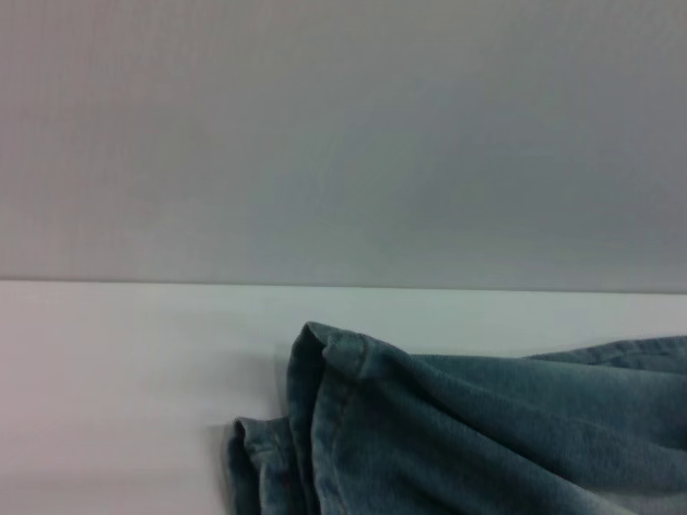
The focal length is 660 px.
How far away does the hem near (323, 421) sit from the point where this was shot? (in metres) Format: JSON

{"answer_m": 0.302}

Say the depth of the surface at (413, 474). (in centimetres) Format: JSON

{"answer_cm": 30.0}

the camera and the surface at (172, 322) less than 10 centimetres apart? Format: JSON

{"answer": false}

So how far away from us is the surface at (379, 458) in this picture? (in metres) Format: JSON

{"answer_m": 0.299}

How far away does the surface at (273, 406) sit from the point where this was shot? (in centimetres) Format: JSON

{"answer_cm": 30.4}

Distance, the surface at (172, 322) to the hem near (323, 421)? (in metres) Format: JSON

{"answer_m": 0.087}

